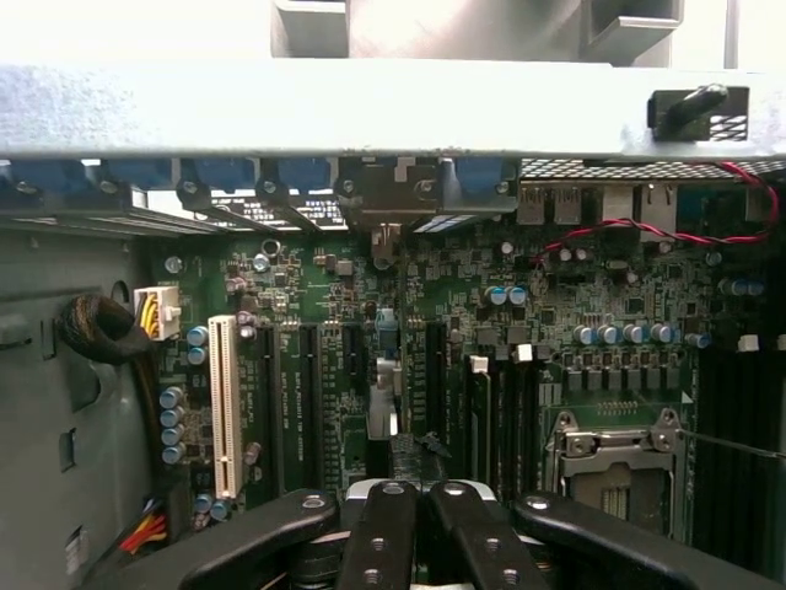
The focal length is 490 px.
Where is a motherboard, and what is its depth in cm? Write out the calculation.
Pixel: (533, 350)
Edges: (161, 351), (696, 365)
Size in the image = √((696 − 161)² + (365 − 351)²) = 535 px
Physical size ≈ 27.3 cm
Depth = focal length × physical size ÷ size in the image = 490 × 27.3 ÷ 535 = 25.0 cm
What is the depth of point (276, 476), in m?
0.242
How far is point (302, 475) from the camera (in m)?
0.243
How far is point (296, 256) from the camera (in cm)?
23.6
